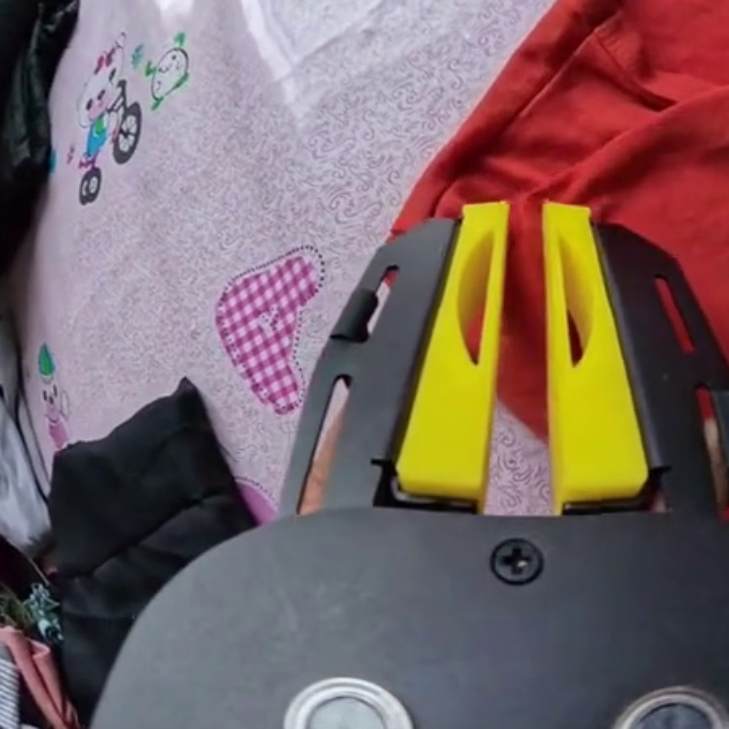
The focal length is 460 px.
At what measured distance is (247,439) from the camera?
0.38 m

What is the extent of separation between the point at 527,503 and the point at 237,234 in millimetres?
284

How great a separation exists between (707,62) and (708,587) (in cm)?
24.1

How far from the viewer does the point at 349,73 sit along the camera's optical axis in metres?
0.28

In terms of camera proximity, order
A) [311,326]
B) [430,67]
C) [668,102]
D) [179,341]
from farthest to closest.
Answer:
[179,341] → [311,326] → [430,67] → [668,102]

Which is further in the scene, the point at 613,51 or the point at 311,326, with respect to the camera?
the point at 311,326

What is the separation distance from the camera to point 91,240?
523 mm

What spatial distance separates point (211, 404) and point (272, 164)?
0.678 feet

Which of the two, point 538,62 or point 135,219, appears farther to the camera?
point 135,219

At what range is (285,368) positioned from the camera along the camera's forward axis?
1.123 feet

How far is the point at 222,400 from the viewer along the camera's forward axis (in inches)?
15.40

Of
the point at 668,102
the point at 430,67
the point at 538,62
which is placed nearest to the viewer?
the point at 668,102

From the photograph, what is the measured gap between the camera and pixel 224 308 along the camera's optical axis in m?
0.38

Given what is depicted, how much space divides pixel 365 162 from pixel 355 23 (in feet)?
0.37

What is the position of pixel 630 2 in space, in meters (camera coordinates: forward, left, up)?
(0.161, -0.138, 0.192)

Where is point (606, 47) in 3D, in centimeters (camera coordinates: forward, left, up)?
(16.7, -11.8, 15.7)

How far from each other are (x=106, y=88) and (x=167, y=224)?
290 millimetres

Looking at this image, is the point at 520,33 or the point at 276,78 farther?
the point at 276,78

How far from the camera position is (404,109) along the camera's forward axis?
0.26 m

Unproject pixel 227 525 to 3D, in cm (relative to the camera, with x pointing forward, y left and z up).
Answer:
(36.8, 11.3, -13.2)

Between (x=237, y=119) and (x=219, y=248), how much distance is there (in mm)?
109

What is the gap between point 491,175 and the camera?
0.22m

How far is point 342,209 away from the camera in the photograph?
0.29m
